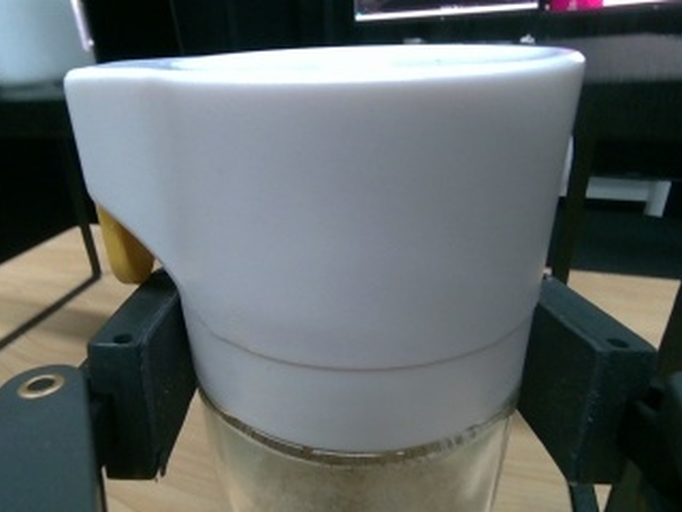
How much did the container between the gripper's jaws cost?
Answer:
I can't tell its price from the photo.
Straight-line distance, the tall white spouted cap at pixel 335,214 to the point at 265,378, in m? Digits only.
Answer:
0.028
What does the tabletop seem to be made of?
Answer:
It looks like wood or a wood-effect surface.
Report the depth value at the tall white spouted cap at pixel 335,214. Give it in m. Digits only.
Answer:
0.054
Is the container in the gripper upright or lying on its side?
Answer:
It's upright.
